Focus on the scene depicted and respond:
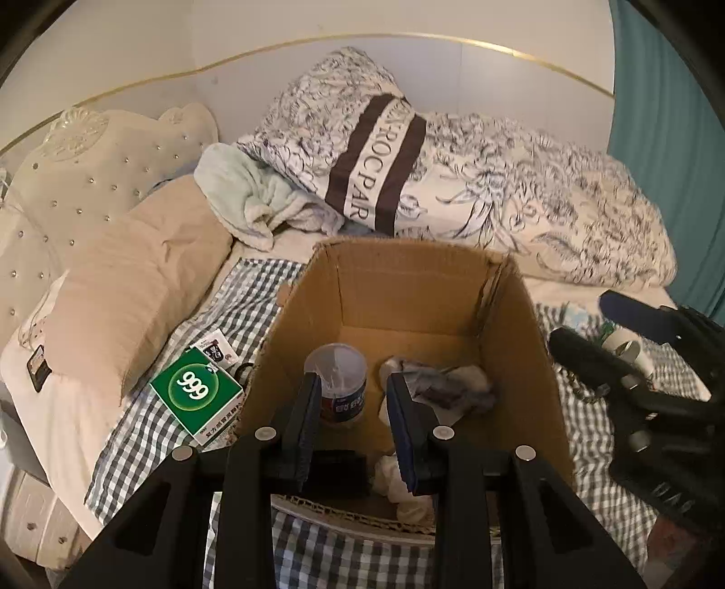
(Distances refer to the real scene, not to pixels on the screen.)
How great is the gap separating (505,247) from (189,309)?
0.563m

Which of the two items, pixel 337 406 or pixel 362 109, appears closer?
pixel 337 406

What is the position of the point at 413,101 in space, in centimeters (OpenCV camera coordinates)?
(25.3, -85.7, 89.0)

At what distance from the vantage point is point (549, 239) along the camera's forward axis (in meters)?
0.424

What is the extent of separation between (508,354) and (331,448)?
0.709ft

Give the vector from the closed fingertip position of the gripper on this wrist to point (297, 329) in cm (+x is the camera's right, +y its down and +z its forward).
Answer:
(-5.1, -1.8, 13.0)

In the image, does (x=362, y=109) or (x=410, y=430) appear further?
(x=362, y=109)

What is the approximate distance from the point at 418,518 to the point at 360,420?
135 mm

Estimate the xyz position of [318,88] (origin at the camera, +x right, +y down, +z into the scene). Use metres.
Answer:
(-0.087, -0.592, 0.567)

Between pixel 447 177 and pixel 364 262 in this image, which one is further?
pixel 447 177

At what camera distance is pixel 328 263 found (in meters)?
0.322

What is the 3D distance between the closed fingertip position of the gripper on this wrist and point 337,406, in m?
0.138

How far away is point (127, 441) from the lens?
0.249 meters

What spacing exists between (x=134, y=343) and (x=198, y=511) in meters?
0.338

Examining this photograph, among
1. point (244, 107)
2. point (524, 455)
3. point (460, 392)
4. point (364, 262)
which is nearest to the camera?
point (524, 455)

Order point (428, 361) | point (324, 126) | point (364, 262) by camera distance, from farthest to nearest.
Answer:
point (324, 126)
point (428, 361)
point (364, 262)

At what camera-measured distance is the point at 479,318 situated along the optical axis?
13.73 inches

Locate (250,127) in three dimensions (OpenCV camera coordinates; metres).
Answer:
(-0.526, -0.956, 1.155)

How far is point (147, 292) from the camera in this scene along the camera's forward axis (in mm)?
346

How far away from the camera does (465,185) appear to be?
1.403 feet

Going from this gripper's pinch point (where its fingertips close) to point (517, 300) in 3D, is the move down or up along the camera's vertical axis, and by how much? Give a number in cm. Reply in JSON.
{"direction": "up", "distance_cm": 4.5}

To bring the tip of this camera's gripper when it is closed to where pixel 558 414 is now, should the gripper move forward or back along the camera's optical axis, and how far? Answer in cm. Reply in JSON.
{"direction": "forward", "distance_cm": 2.3}

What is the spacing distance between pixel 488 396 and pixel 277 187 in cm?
54.7

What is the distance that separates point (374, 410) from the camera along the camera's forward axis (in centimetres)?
31.6

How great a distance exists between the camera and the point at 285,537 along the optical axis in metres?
0.206

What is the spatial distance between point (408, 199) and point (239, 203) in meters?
0.338

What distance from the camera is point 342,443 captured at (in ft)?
0.941
